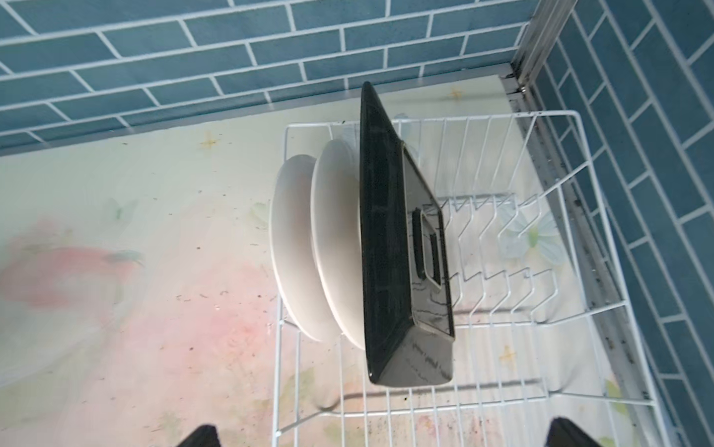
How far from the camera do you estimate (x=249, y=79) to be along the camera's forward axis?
520mm

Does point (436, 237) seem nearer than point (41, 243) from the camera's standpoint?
Yes

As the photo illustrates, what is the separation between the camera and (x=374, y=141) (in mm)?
257

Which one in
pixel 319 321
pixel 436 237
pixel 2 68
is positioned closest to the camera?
pixel 319 321

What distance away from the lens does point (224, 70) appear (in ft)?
1.64

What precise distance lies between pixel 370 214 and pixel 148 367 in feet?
1.17

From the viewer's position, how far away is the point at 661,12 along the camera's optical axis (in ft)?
1.14

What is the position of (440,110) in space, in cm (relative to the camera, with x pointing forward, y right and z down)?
(52.5, 13.2, -16.2)

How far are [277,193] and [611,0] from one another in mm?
456

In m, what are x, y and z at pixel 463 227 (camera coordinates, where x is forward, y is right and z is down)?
(0.450, 0.147, 0.007)

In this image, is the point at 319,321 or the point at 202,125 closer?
the point at 319,321

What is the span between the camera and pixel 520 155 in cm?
46.8

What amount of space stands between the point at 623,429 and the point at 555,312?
0.457ft

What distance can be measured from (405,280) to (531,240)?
28.9cm

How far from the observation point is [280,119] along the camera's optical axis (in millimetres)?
528

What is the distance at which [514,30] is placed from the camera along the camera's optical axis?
1.707 feet

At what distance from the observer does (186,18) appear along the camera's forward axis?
42.7 cm

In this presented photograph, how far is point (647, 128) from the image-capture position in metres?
0.38

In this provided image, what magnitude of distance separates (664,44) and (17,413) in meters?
0.81

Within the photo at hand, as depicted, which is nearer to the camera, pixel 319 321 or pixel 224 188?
pixel 319 321

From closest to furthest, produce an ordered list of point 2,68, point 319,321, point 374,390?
1. point 319,321
2. point 374,390
3. point 2,68

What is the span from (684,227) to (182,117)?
2.232 feet

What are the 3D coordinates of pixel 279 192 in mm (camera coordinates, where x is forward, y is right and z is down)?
(300, -66, -24)
